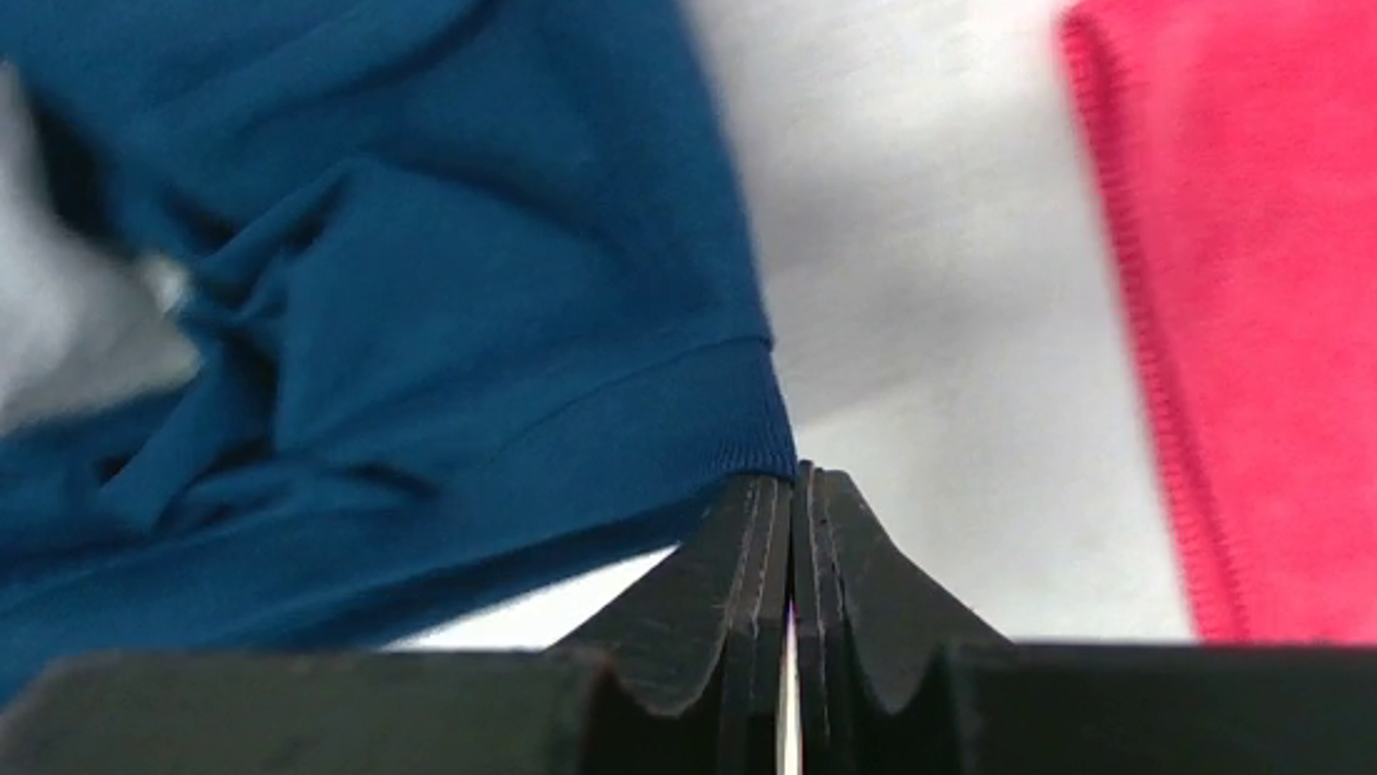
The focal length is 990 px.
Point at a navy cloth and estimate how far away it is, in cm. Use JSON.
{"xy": [341, 11], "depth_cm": 18.9}
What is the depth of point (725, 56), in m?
0.228
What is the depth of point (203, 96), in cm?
18.8
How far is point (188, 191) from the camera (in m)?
0.192
